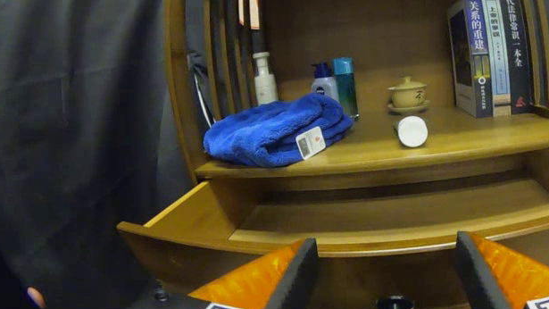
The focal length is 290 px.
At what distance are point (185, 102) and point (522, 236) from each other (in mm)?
448

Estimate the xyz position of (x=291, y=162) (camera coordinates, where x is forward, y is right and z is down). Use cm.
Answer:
(39.3, 2.2, 1.3)

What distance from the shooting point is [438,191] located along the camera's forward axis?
1.521ft

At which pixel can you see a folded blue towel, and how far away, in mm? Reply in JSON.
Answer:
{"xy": [274, 130], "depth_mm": 372}

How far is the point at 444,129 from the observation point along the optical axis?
40.4cm

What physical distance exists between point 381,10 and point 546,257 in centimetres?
65.0

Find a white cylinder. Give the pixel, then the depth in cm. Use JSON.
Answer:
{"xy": [412, 131], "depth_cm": 36.0}

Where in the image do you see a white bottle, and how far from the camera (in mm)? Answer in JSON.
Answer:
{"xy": [264, 77], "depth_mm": 614}

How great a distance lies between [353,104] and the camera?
0.597 m

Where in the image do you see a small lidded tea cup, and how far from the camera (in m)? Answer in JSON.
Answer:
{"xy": [408, 93], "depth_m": 0.547}

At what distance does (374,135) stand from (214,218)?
0.303 m

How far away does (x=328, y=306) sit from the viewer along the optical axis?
208mm

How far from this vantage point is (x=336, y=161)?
1.240ft

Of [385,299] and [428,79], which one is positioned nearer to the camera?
[385,299]

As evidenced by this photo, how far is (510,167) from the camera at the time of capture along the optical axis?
435 millimetres

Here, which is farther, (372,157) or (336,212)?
(336,212)

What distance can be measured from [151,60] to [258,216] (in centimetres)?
90.2

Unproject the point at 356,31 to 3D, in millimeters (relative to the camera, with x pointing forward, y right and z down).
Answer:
(607, 175, -328)

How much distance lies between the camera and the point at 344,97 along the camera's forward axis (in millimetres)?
590

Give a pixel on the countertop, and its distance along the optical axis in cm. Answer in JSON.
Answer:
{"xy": [502, 137], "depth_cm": 30.6}

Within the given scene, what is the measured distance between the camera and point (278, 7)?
655 mm

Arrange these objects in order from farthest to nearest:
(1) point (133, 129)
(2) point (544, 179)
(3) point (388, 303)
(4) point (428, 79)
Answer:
(1) point (133, 129) > (4) point (428, 79) > (2) point (544, 179) > (3) point (388, 303)
